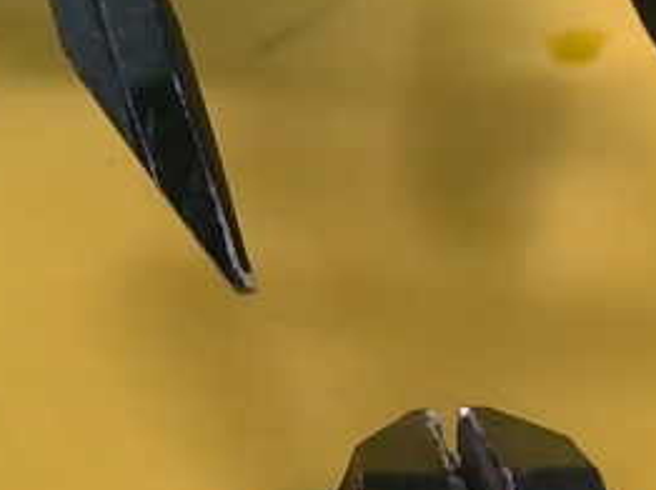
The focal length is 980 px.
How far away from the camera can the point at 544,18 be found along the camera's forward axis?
0.713ft

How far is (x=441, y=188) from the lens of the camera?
7.73 inches

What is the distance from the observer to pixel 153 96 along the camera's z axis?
14.6 centimetres

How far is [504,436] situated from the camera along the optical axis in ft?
0.282

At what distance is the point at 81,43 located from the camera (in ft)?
0.491

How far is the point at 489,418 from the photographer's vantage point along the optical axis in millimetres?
92

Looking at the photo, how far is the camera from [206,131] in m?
0.147

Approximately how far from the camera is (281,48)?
0.735 ft
